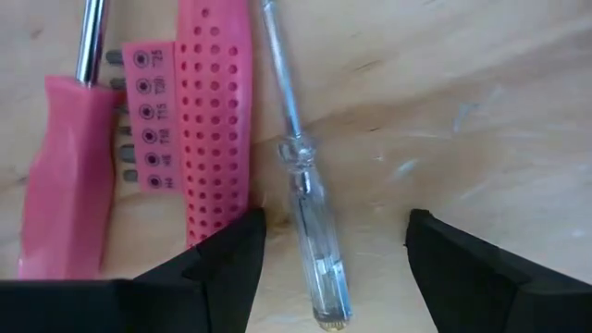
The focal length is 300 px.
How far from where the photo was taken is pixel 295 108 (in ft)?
0.318

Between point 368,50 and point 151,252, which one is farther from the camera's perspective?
point 151,252

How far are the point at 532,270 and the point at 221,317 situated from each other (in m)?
0.066

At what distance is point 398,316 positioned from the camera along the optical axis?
0.381 ft

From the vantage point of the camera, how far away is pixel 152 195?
108 millimetres

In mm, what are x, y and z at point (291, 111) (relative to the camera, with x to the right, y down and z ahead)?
(-2, -19, 96)

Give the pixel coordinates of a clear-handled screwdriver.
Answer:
[305, 185]

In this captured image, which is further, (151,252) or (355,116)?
(151,252)

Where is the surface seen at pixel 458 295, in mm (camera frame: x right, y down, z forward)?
(38, 30, 70)

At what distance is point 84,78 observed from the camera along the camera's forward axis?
0.095 metres

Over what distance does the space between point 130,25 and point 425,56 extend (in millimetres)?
93

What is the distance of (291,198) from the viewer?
0.104 meters

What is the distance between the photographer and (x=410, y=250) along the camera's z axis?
0.094 m

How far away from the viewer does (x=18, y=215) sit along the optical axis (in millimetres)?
119

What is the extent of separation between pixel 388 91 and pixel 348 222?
0.047 meters

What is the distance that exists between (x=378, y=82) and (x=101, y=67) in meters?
0.092

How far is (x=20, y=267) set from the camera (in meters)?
0.107

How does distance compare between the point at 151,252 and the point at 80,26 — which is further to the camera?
the point at 151,252
